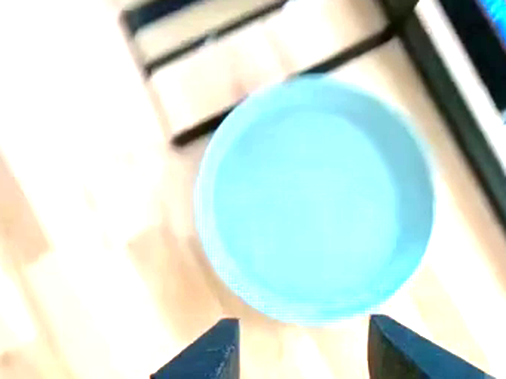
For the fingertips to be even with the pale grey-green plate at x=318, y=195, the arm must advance 284 millimetres.
